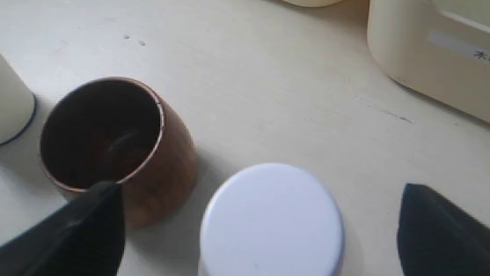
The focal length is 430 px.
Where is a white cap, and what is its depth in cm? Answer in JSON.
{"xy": [274, 235], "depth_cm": 11.5}
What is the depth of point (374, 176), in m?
0.282
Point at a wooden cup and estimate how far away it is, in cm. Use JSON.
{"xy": [119, 146], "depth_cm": 27.4}
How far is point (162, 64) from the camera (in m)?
0.343
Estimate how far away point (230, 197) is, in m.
0.121
